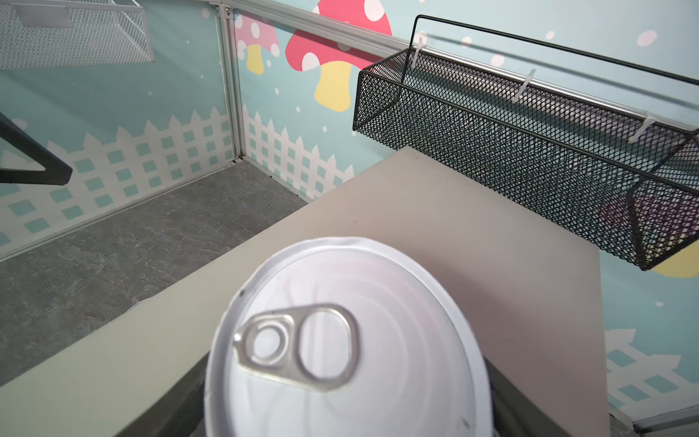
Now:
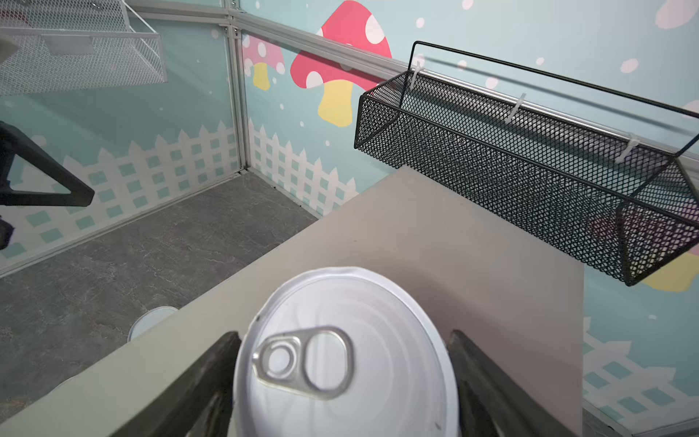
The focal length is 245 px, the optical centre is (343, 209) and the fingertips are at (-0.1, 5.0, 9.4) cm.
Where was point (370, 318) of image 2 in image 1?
[378, 295]
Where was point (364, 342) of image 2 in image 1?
[371, 323]
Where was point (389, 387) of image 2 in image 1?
[405, 378]
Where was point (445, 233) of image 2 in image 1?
[452, 214]
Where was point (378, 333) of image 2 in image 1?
[389, 313]
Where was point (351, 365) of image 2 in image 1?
[357, 350]
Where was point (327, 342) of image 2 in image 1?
[326, 322]
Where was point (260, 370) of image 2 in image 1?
[242, 354]
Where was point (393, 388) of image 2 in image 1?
[409, 380]
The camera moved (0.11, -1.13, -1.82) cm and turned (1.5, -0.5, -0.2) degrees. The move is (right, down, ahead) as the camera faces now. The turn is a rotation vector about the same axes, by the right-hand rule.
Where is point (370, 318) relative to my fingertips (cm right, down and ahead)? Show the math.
Same point in image 1: (378, 295)
Lens distortion: small, but non-square pixels can throw off triangulation
Depth by eye ≈ 8.4 cm
Right of the camera ≈ 0.9 cm
Down from the camera ≈ 3.5 cm
From the fingertips = (right, down, depth) − fingertips = (0.9, 3.5, 8.4) − (-0.1, 5.0, 9.4) = (1.0, -1.5, -1.0) cm
Would the fingertips close on that exact spot? maybe
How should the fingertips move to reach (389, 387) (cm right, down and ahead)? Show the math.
Same point in image 1: (405, 378)
Lens distortion: small
Corrected for the turn = (405, 378) rotated by (-1.5, 0.5, 0.2) degrees = (408, 388)
Parallax in x = 408 − 389 = 19 px
Pixels from centre = 408 − 343 = 65 px
Depth = (focal length × move right − pixels from centre × move ahead) ÷ parallax = (245 × 0.11 − 65 × (-1.82)) ÷ 19 = (26.95 − (-118.3)) ÷ 19 = 145.25 ÷ 19 = 7.6 cm
Right of the camera ≈ 1.4 cm
Down from the camera ≈ 5.2 cm
From the fingertips = (right, down, depth) − fingertips = (1.4, 5.2, 7.6) − (-0.1, 5.0, 9.4) = (1.5, 0.2, -1.8) cm
Would the fingertips close on that exact spot? yes
